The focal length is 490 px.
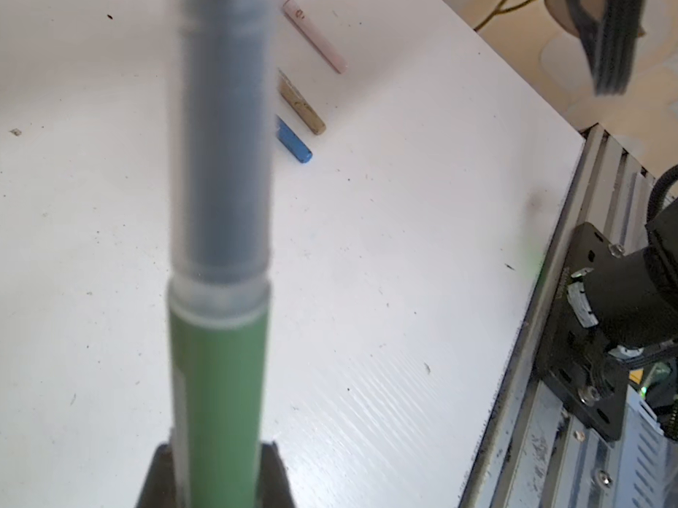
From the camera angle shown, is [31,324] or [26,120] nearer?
[31,324]

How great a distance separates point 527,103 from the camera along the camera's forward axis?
615mm

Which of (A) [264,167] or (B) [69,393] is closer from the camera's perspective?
(A) [264,167]

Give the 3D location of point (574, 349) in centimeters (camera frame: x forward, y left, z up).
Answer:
(43.5, -16.8, -6.3)

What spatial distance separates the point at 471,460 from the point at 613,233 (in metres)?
0.336

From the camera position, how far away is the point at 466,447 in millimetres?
345

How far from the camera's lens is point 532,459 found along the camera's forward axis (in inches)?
14.65

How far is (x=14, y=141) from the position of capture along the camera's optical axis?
237 mm

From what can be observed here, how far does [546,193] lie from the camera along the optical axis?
54.6cm

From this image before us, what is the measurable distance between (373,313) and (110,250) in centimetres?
17.6

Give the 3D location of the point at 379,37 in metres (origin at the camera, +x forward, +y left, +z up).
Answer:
(0.505, -0.039, 0.208)

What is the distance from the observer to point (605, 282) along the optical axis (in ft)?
1.476

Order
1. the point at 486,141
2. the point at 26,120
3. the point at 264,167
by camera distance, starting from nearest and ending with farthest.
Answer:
the point at 264,167 → the point at 26,120 → the point at 486,141

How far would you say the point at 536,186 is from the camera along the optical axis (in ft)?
1.774

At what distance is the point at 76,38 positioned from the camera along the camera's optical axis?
28.7 cm

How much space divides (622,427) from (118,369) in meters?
0.374

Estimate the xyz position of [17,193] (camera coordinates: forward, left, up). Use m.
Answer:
(0.228, 0.171, 0.029)

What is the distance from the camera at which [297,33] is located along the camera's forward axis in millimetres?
431

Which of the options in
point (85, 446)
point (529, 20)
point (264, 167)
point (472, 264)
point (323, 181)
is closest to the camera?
point (264, 167)

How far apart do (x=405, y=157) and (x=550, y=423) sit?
0.682ft

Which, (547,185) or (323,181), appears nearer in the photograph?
(323,181)

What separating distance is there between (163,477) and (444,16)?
2.051 ft

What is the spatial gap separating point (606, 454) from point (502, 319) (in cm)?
10.2
